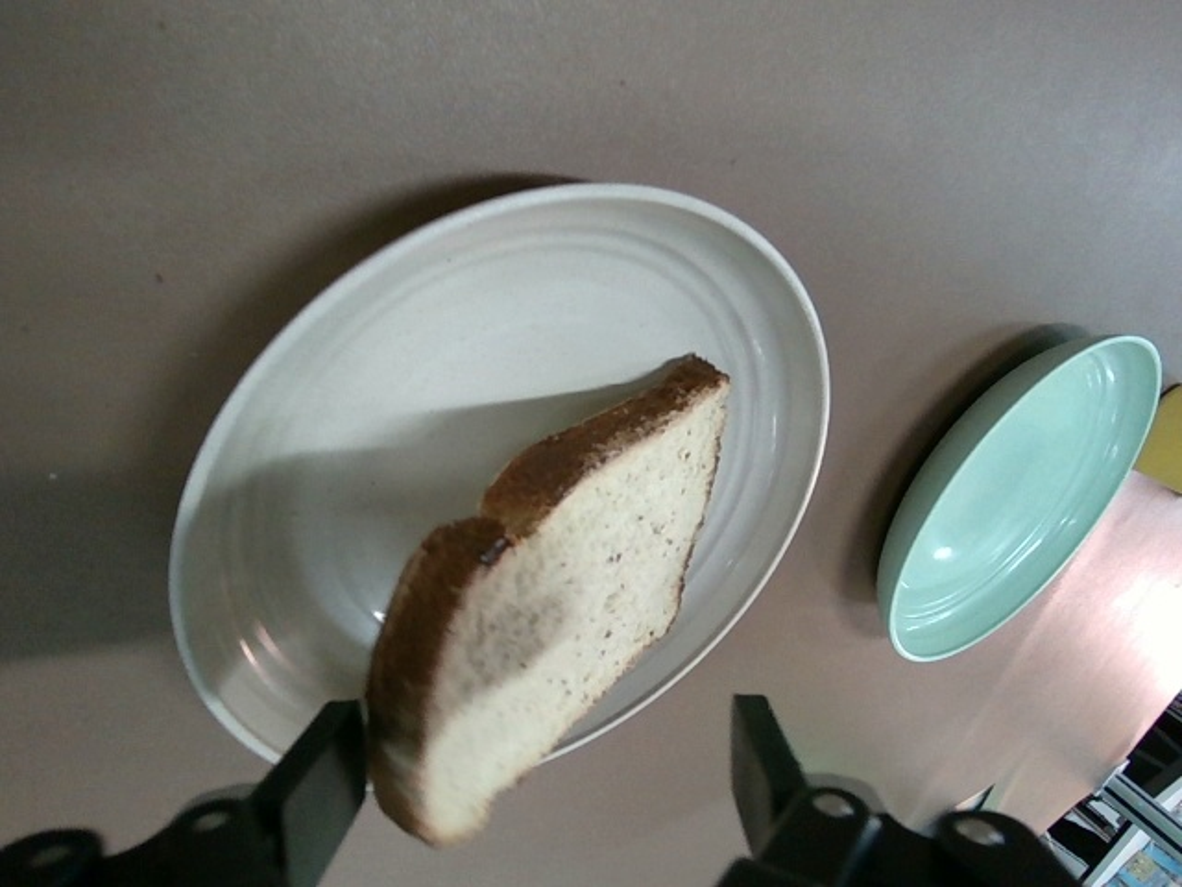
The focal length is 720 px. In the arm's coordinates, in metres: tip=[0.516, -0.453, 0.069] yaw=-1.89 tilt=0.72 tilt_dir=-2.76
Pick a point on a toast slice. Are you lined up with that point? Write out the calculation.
Toast slice: pixel (556, 592)
Going straight down, the gripper lands at: (528, 683)
Offset right in the picture ≈ 0.011 m
Offset up in the picture ≈ 0.021 m
Picture right, in the arm's axes = (cos(yaw), sin(yaw)) = (cos(-1.89), sin(-1.89)) = (-0.314, -0.949)
Picture up, in the arm's axes = (-sin(yaw), cos(yaw)) = (0.949, -0.314)
Move = offset right × picture right + offset up × picture up = 0.011 × (-0.314, -0.949) + 0.021 × (0.949, -0.314) = (0.016, -0.017) m
New position = tip + move = (0.516, -0.453) + (0.016, -0.017) = (0.532, -0.470) m
Length of the move = √(0.016² + (-0.017)²) = 0.023 m
Lined up (within 0.02 m)? 0.023 ≥ 0.02, so no
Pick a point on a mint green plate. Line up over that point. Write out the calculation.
Mint green plate: pixel (1025, 496)
Going straight down, the gripper lands at: (528, 683)
Offset right in the picture ≈ 0.332 m
Offset up in the picture ≈ -0.117 m (as if seen from straight overhead; perspective puts the point's pixel above the landing spot)
Picture right, in the arm's axes = (cos(yaw), sin(yaw)) = (cos(-1.89), sin(-1.89)) = (-0.314, -0.949)
Picture up, in the arm's axes = (-sin(yaw), cos(yaw)) = (0.949, -0.314)
Move = offset right × picture right + offset up × picture up = 0.332 × (-0.314, -0.949) + (-0.117) × (0.949, -0.314) = (-0.215, -0.278) m
New position = tip + move = (0.516, -0.453) + (-0.215, -0.278) = (0.301, -0.731) m
Length of the move = √((-0.215)² + (-0.278)²) = 0.351 m
Lined up before moving (within 0.02 m)? 0.351 ≥ 0.02, so no
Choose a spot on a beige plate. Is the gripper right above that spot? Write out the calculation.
Beige plate: pixel (464, 333)
Going straight down, the gripper lands at: (528, 683)
Offset right in the picture ≈ 0.014 m (as if seen from straight overhead; perspective puts the point's pixel left of the landing spot)
Offset up in the picture ≈ 0.067 m
Picture right, in the arm's axes = (cos(yaw), sin(yaw)) = (cos(-1.89), sin(-1.89)) = (-0.314, -0.949)
Picture up, in the arm's axes = (-sin(yaw), cos(yaw)) = (0.949, -0.314)
Move = offset right × picture right + offset up × picture up = 0.014 × (-0.314, -0.949) + 0.067 × (0.949, -0.314) = (0.059, -0.034) m
New position = tip + move = (0.516, -0.453) + (0.059, -0.034) = (0.575, -0.487) m
Length of the move = √(0.059² + (-0.034)²) = 0.068 m
Lined up (within 0.02 m)? 0.068 ≥ 0.02, so no
